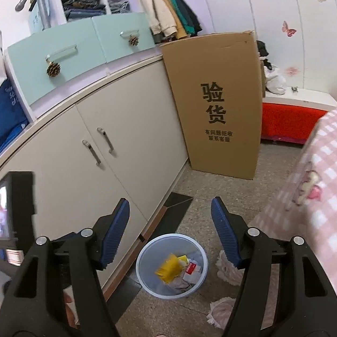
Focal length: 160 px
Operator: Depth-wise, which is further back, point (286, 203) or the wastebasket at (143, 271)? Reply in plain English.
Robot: Probably the wastebasket at (143, 271).
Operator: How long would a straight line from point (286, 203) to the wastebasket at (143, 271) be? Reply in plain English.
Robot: That's roughly 54.8 centimetres.
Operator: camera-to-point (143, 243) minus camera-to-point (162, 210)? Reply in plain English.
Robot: Depth difference is -12.7 centimetres.
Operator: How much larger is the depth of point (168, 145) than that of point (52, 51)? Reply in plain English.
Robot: Estimated 53.8 centimetres.
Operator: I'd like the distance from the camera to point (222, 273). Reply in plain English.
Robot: I'd say 46.1 centimetres.
